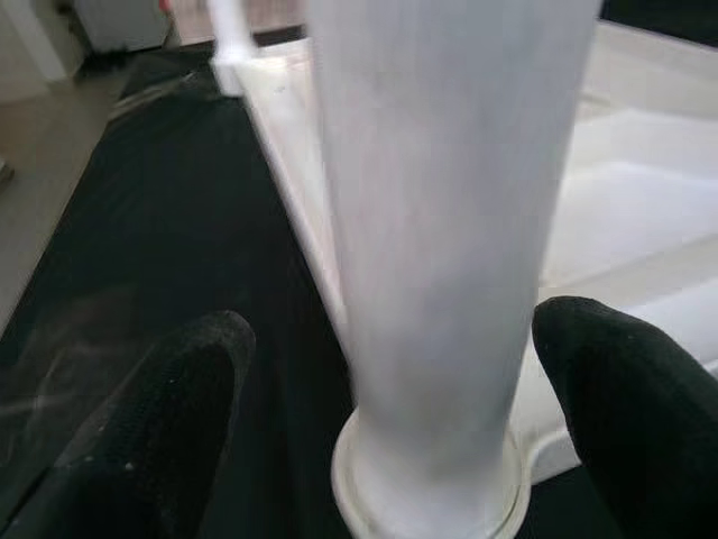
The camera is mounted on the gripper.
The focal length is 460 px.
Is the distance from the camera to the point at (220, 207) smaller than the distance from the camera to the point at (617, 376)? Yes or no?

no

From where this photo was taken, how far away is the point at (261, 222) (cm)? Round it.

39

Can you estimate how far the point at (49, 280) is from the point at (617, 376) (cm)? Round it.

41

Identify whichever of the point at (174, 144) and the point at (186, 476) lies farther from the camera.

point at (174, 144)

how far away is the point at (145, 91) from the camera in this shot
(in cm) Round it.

67

